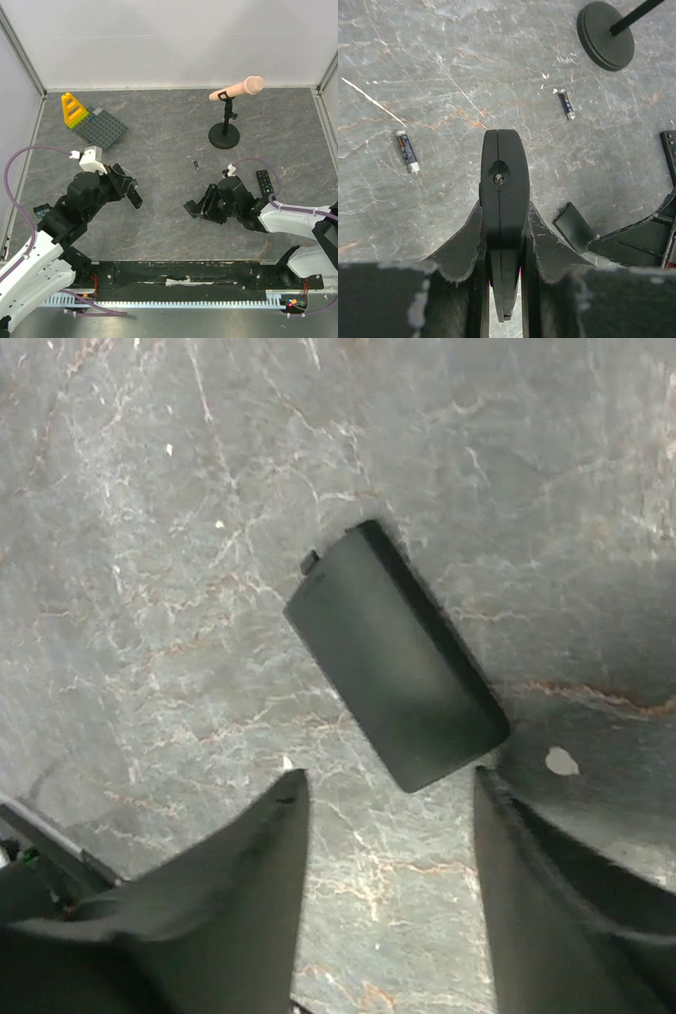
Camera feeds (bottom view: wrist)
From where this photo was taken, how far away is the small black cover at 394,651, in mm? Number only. 148
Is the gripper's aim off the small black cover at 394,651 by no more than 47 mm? yes
